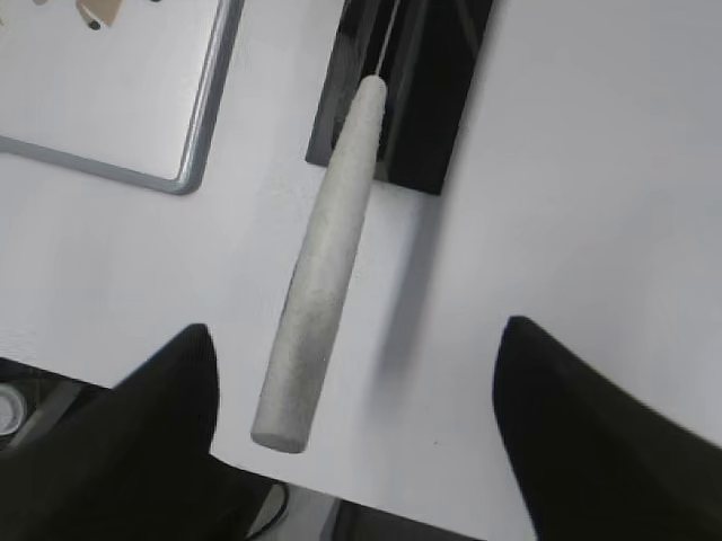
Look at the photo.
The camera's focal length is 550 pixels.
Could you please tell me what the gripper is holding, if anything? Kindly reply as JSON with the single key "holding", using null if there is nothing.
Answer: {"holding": null}
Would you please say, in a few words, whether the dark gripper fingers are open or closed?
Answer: They are open.
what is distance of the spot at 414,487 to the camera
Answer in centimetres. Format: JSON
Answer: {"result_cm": 31.8}
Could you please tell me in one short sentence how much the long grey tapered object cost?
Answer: I'm sorry, but I can't tell its price from the photo.
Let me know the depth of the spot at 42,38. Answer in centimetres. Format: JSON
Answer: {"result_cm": 31.4}
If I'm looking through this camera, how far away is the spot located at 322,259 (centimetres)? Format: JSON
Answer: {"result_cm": 17.0}
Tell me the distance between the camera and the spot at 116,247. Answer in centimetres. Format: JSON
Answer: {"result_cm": 32.1}
